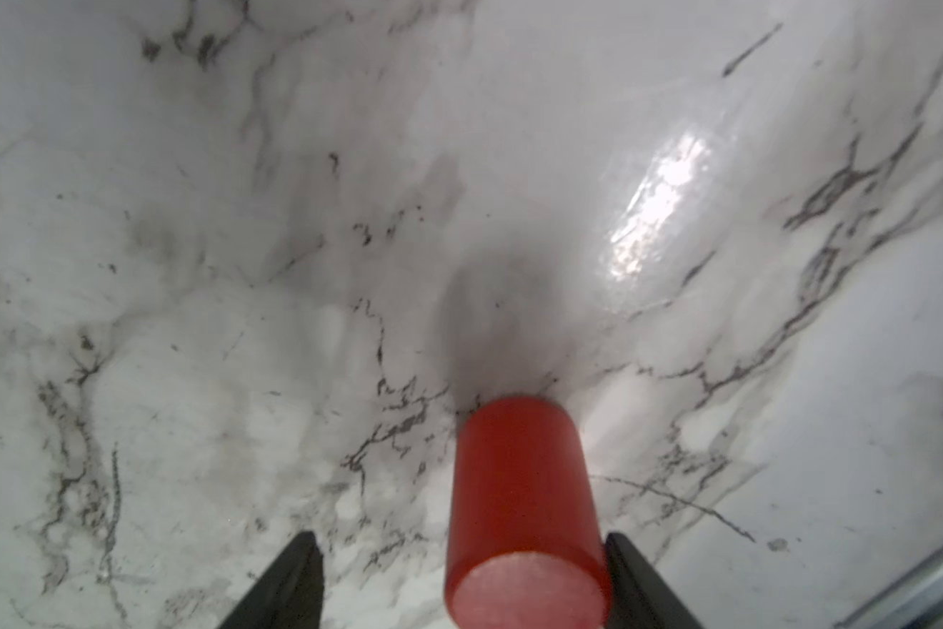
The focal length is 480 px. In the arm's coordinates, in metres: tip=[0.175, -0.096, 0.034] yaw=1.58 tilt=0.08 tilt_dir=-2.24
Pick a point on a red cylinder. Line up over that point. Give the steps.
Red cylinder: at (524, 529)
Going straight down, the gripper lands at: (458, 562)
Error right in the image ~ 0.011 m
Error up in the image ~ 0.017 m
Image right, in the arm's axes = (cos(yaw), sin(yaw)) = (cos(1.58), sin(1.58)) = (-0.009, 1.000)
Image up, in the arm's axes = (-sin(yaw), cos(yaw)) = (-1.000, -0.009)
Move = error right * image right + error up * image up = 0.011 * (-0.009, 1.000) + 0.017 * (-1.000, -0.009) = (-0.017, 0.011) m
Target = tip + move = (0.175, -0.096) + (-0.017, 0.011) = (0.158, -0.085) m
Distance to move = sqrt((-0.017)**2 + 0.011**2) = 0.02025 m
Lined up already (within 0.02 m)? 0.02025 >= 0.02, so no
